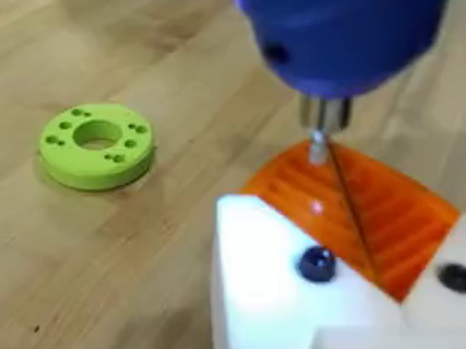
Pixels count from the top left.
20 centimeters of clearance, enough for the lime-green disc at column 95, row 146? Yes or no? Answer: yes
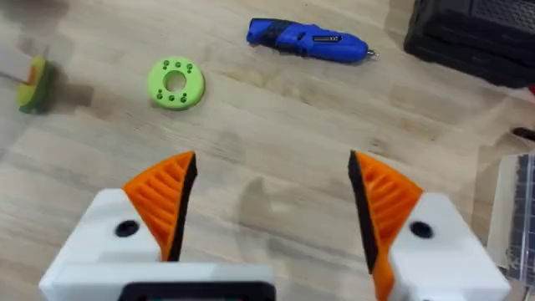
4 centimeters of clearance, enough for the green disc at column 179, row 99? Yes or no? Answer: no
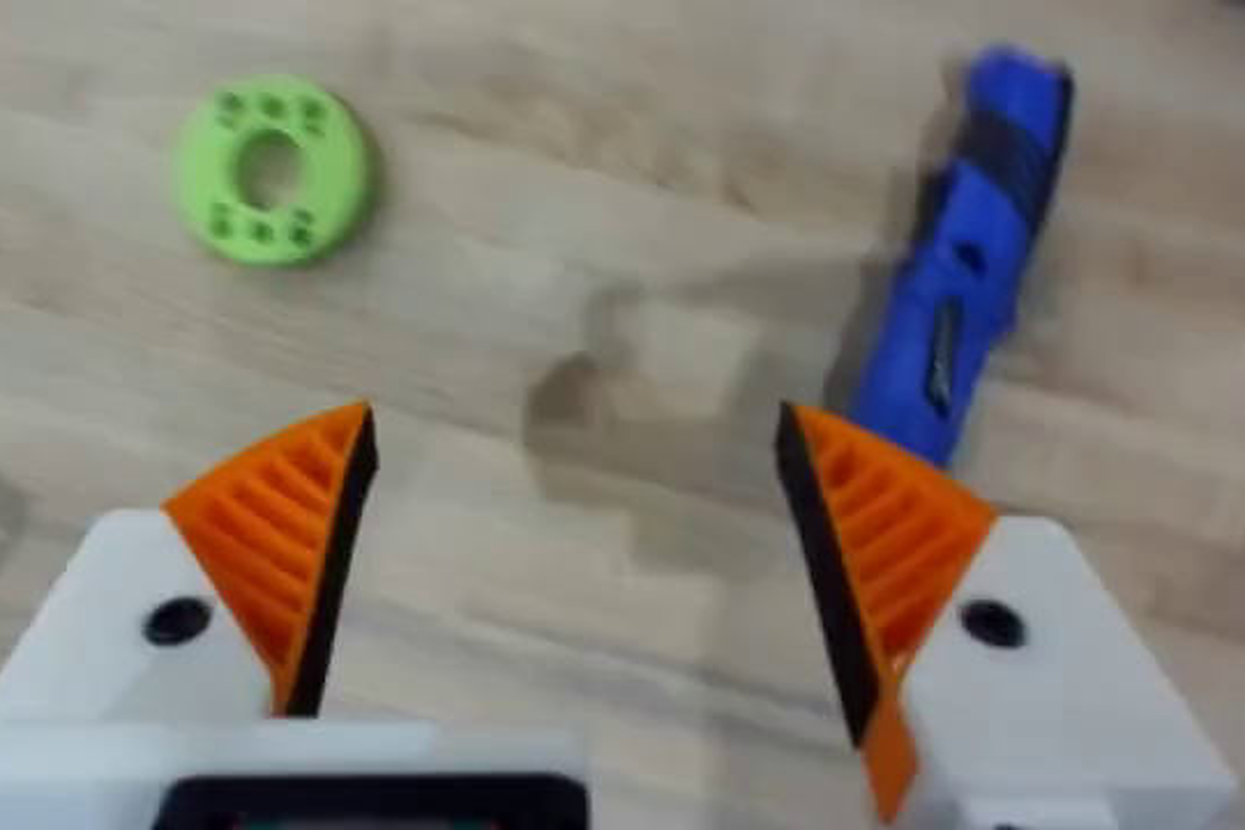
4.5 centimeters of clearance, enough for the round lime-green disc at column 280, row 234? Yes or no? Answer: no
